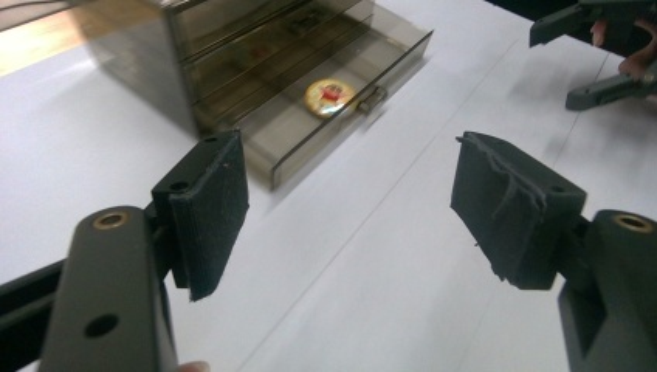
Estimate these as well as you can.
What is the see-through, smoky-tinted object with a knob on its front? A small drawer unit
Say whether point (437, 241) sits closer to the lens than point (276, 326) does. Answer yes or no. no
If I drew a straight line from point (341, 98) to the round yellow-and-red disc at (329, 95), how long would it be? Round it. 1 centimetre
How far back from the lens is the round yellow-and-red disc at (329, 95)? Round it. 29 centimetres
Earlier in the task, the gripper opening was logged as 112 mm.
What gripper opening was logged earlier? The logged gripper opening was 112 mm.
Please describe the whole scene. Two black gripper jaws with dark pads frame a white surface marked by thin lines. Beyond them, a tinted clear drawer unit has a drawer pulled out with a round yellow-and-red item in it. Part of another black gripper shows at the upper right, with a hand beside it.
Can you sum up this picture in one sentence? A gripper with dark padded jaws is held over a white surface, near a see-through drawer unit with an open drawer.
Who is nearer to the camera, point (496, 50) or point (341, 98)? point (341, 98)
